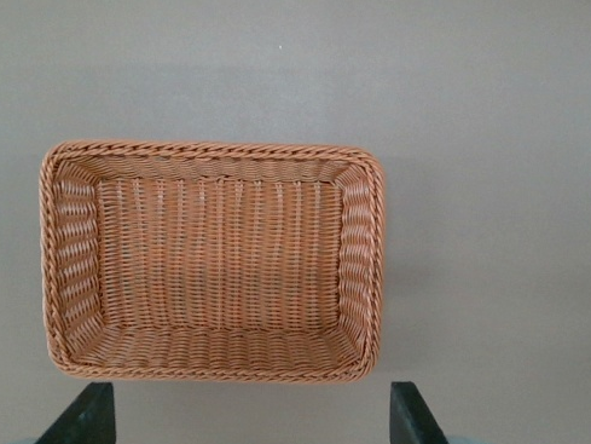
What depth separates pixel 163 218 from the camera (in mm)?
516

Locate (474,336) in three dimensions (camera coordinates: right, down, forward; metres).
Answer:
(0.208, 0.134, 0.551)

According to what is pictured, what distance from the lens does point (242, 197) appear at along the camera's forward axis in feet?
1.70

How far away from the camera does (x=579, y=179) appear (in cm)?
53.6

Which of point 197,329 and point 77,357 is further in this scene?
point 197,329

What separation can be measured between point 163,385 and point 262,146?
0.990 feet

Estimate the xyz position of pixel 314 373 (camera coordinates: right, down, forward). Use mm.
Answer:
(19, 152, 474)

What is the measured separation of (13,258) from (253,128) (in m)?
0.31

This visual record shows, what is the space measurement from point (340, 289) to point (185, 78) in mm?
290

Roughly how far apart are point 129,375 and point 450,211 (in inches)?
15.24

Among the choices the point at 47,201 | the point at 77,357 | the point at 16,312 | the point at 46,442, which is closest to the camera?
the point at 46,442

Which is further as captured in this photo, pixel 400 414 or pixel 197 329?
pixel 197 329

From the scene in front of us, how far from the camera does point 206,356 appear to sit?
49.5cm

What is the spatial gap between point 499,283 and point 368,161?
22.6 centimetres

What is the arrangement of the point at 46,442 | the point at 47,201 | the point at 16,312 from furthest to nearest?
1. the point at 16,312
2. the point at 47,201
3. the point at 46,442

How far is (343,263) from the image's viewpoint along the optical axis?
1.724ft

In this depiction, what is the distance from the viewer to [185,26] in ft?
1.64

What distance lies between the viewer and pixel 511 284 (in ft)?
1.79

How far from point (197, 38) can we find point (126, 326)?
1.085 ft

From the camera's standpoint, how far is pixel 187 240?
520mm

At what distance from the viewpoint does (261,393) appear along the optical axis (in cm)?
54.7

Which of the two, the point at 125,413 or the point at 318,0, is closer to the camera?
the point at 318,0

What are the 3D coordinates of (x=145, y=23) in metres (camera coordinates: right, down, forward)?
(-0.162, -0.215, 0.497)
